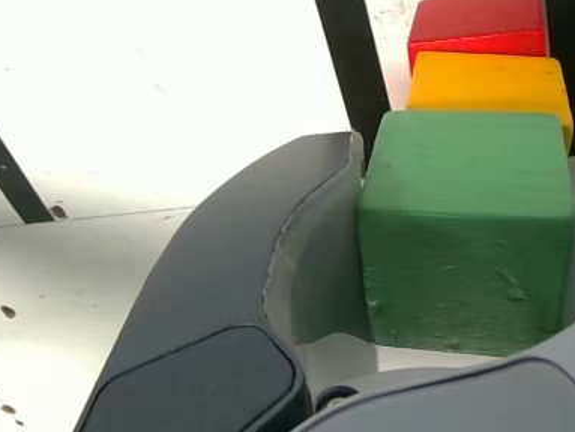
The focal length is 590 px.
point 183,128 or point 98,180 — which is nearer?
point 183,128

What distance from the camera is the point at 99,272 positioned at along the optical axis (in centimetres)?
33.7

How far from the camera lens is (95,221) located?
1.027 feet

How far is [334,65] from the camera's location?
0.736 ft

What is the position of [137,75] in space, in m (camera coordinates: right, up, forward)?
(-0.062, 0.059, 0.252)

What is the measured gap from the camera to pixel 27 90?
0.273m

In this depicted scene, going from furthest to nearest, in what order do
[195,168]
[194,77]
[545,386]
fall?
[195,168]
[194,77]
[545,386]

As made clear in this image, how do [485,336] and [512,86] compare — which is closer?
[485,336]

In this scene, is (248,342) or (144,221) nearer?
(248,342)

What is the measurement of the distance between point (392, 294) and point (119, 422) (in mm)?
60

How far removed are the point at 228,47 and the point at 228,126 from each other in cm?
3.6

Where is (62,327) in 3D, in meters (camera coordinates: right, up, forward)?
(-0.136, -0.068, 0.378)

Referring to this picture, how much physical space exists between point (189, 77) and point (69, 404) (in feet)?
0.949

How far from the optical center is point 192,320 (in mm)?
80

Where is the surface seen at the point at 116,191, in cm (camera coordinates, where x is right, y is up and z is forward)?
(-8.2, 1.2, 29.6)

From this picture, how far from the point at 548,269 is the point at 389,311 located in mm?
32

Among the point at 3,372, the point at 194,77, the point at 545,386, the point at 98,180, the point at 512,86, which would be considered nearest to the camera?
the point at 545,386

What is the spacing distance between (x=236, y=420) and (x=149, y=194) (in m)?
0.235

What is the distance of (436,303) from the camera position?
11.2 centimetres

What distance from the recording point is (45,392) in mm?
432

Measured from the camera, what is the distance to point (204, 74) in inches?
9.55

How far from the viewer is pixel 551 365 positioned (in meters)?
0.059

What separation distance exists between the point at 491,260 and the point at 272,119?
0.157 metres
